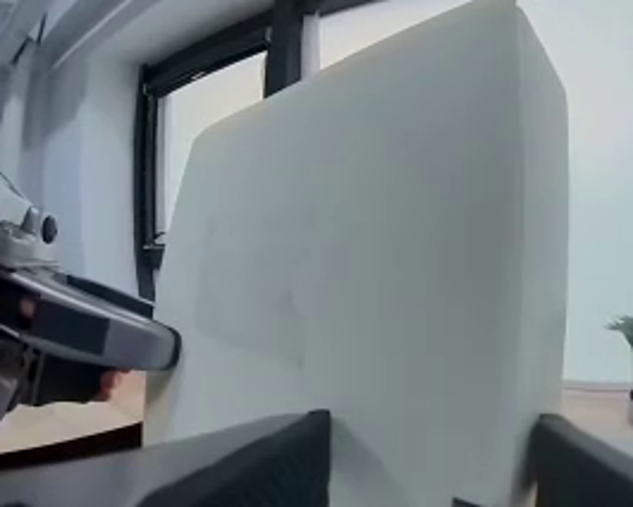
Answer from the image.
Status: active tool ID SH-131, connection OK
Prompt: How far is the spot at (209,223) from the box near (380,350) in cm? Just the number.
Response: 9.6

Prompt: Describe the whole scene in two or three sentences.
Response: A large, plain white box-like object fills the middle of the view, with dark gripper fingers at the bottom edge. On the left is a grey and black mechanical device, and behind are pale walls and a dark-framed window. Part of a green plant shows at the right edge.

Prompt: I'm trying to figure out how much farther back the spot at (337,25) is than the spot at (330,448). Any idea in cm? Just the number.
Response: 102.3

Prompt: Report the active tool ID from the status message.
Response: SH-131

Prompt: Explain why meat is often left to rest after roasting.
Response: Resting lets the juices settle back through the meat, so less is lost when it is carved.

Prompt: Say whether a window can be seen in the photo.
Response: Yes, there is a window.

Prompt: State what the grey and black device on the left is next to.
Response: It is next to the large white box-like object.

